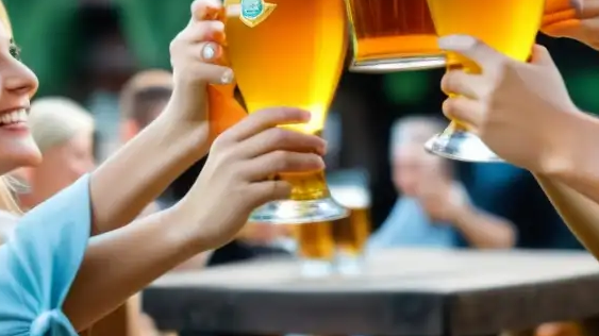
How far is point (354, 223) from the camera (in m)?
2.902
